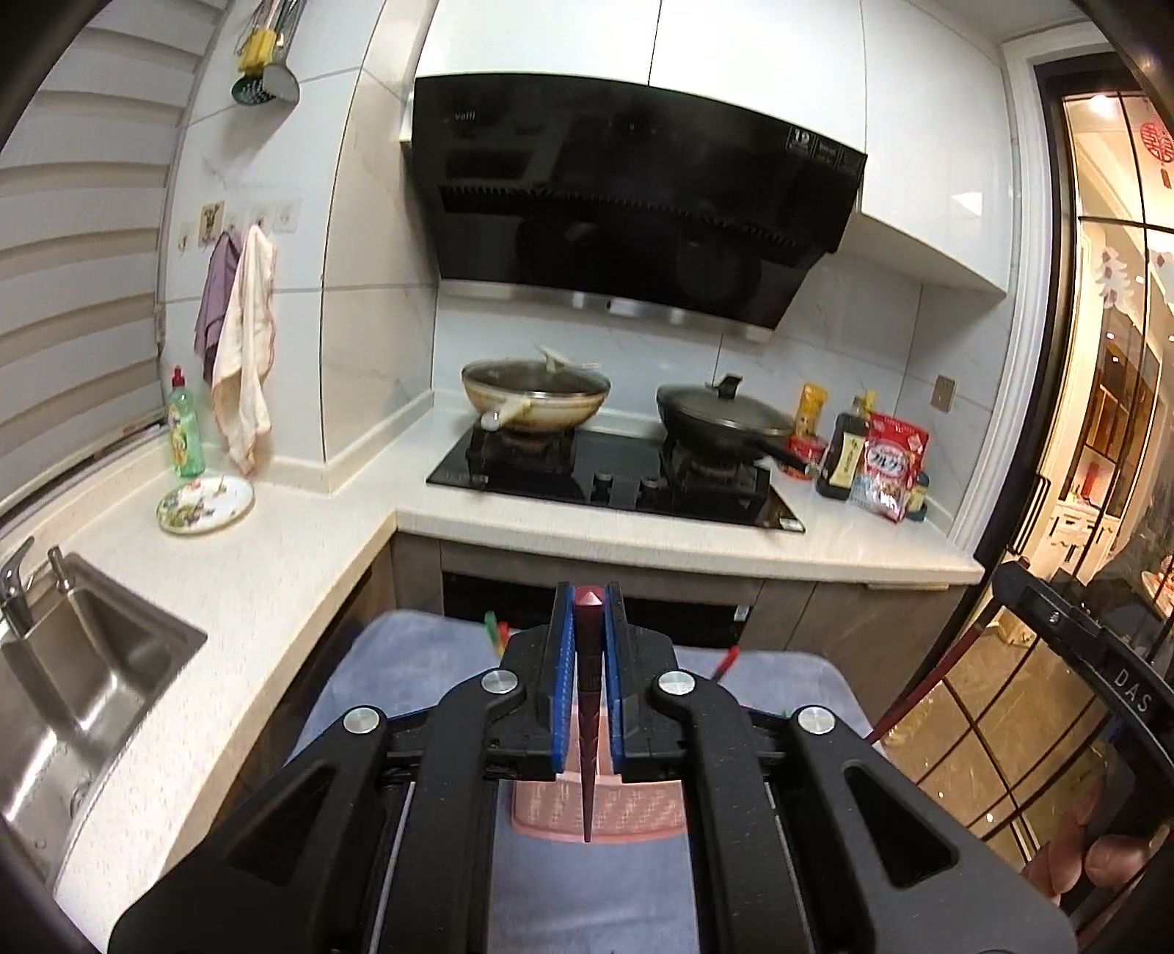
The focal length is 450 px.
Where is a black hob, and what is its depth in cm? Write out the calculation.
Location: (695, 488)
Opposite edges: (451, 449), (774, 490)
Size in the image = √((774 - 451)² + (490 - 449)²) = 326 px
Actual size ≈ 72.2 cm
Distance from the camera = focal length × actual size / size in the image = 450 × 72.2 / 326 = 99.7 cm
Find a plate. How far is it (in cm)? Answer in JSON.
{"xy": [210, 501], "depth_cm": 59.1}
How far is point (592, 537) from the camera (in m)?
0.735
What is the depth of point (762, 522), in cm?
86.0
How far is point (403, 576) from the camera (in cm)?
79.1
